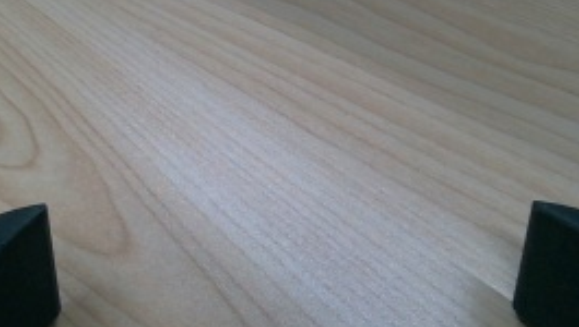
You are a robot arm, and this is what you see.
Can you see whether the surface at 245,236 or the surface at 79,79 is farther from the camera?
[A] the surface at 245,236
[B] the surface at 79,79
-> [B]
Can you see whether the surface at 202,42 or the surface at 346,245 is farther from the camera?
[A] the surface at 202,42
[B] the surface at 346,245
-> [A]
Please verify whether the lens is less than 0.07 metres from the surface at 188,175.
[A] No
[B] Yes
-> [A]
